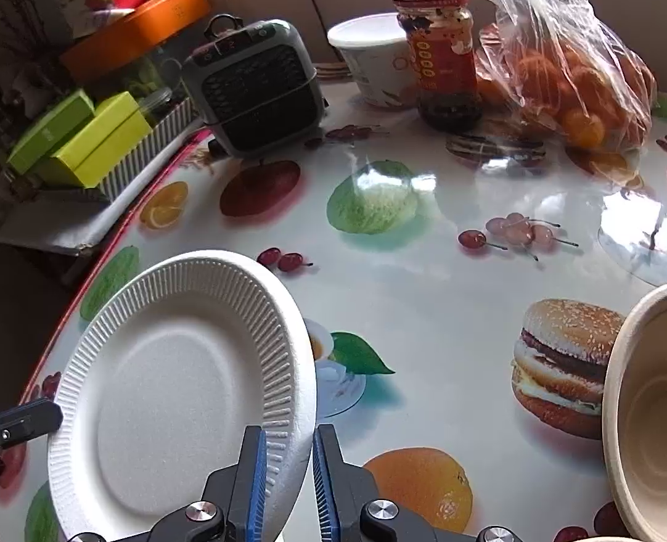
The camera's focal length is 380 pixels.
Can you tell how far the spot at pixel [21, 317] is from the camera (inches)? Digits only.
33.8
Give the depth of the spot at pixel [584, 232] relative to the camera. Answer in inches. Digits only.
9.2
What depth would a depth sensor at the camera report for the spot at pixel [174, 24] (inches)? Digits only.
19.7
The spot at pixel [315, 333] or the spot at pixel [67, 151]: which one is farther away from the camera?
spot at pixel [67, 151]
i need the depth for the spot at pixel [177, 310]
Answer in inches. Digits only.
7.3
